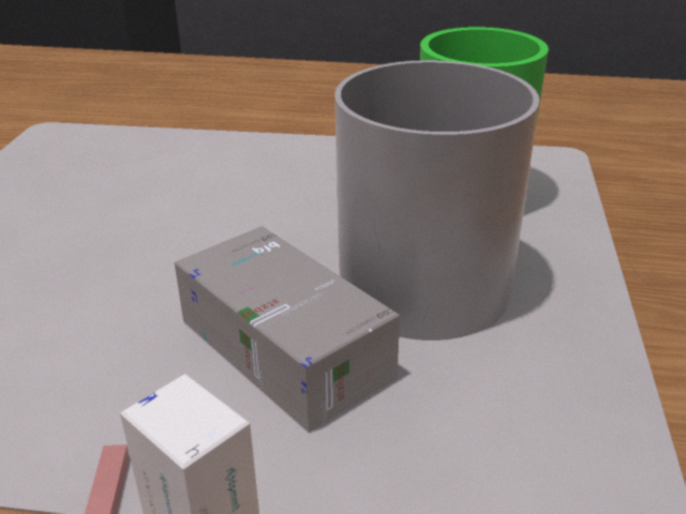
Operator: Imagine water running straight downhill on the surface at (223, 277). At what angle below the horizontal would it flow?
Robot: 0°
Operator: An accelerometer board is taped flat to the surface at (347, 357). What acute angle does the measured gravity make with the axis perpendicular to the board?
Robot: 90°
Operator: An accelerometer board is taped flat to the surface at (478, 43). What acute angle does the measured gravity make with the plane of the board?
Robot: 0°
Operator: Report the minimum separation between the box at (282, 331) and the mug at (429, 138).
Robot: 15 mm
